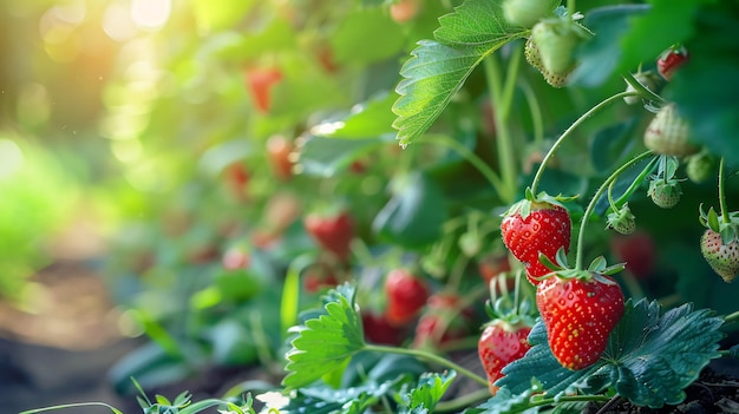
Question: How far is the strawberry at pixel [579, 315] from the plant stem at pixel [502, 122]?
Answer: 22.2 cm

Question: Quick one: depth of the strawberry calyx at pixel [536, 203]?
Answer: 48.3 cm

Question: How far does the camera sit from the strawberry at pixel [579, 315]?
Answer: 46.1 cm

